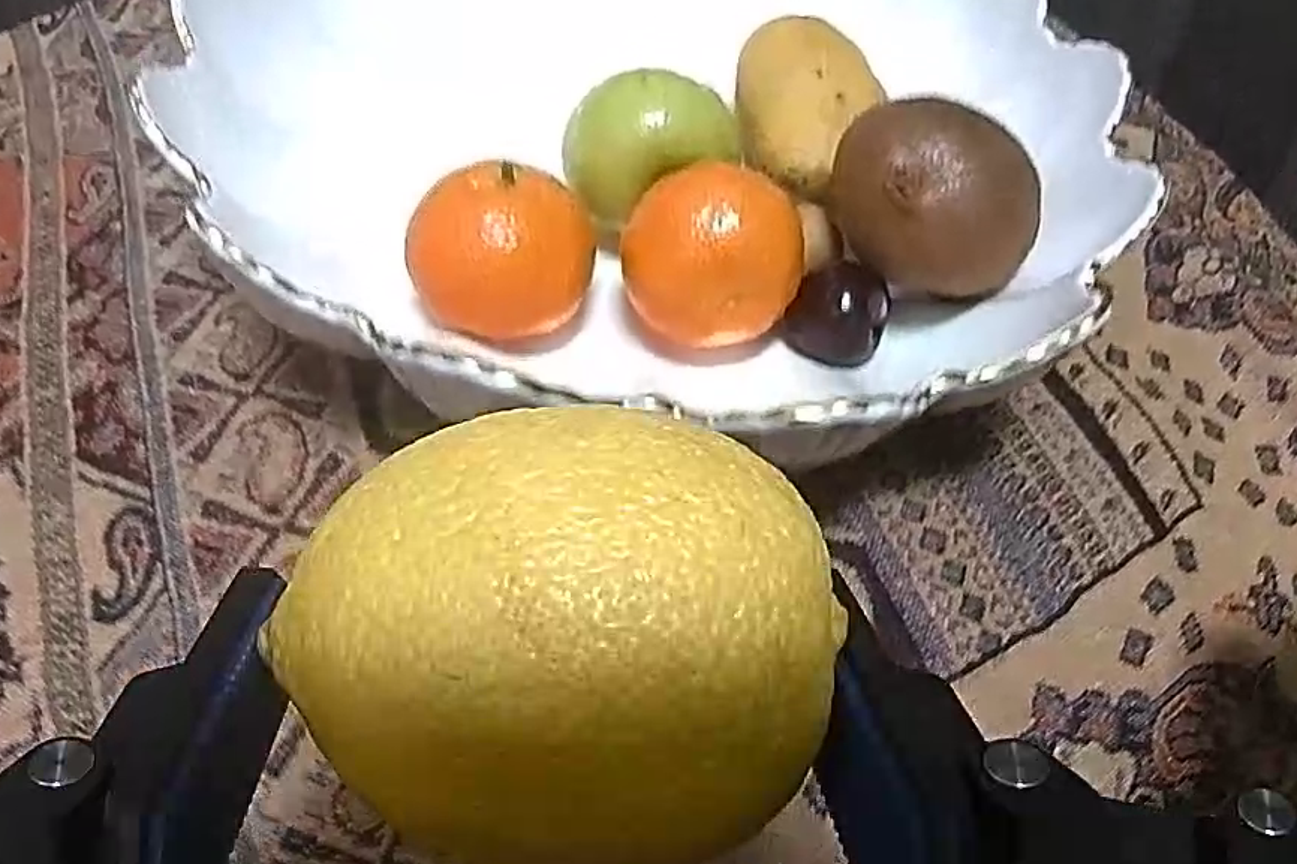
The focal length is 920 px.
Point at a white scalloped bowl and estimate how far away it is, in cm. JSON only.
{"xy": [309, 35], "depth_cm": 28.1}
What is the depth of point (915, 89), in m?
0.292
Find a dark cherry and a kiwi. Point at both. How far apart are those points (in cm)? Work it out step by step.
Dark cherry: pixel (840, 312), depth ≈ 21.9 cm
Kiwi: pixel (938, 192), depth ≈ 20.3 cm
Difference across the image ≈ 3.5 cm
Depth difference = 21.9 - 20.3 = 1.6 cm
Straight-line distance = √(difference across the image² + depth difference²) = √(3.5² + 1.6²) = 3.8 cm
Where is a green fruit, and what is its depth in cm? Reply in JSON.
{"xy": [644, 138], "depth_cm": 23.2}
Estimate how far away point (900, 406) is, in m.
0.152
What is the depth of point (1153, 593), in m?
0.190
